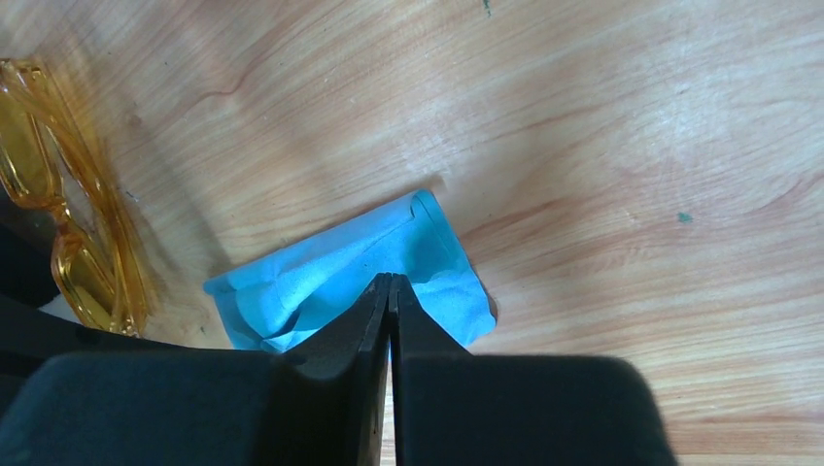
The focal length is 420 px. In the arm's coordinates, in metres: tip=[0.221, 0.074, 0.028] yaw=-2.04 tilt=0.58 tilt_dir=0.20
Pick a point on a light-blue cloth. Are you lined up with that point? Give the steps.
Light-blue cloth: at (282, 296)
Going straight down, the gripper lands at: (405, 269)
Error right in the image ≈ -0.059 m
Error up in the image ≈ -0.025 m
Image right, in the arm's axes = (cos(yaw), sin(yaw)) = (cos(-2.04), sin(-2.04)) = (-0.452, -0.892)
Image up, in the arm's axes = (-sin(yaw), cos(yaw)) = (0.892, -0.452)
Move = error right × image right + error up × image up = -0.059 × (-0.452, -0.892) + (-0.025) × (0.892, -0.452) = (0.004, 0.064) m
New position = tip + move = (0.221, 0.074) + (0.004, 0.064) = (0.225, 0.138) m
Length of the move = √(0.004² + 0.064²) = 0.064 m
Lined up (within 0.02 m)? 0.064 ≥ 0.02, so no
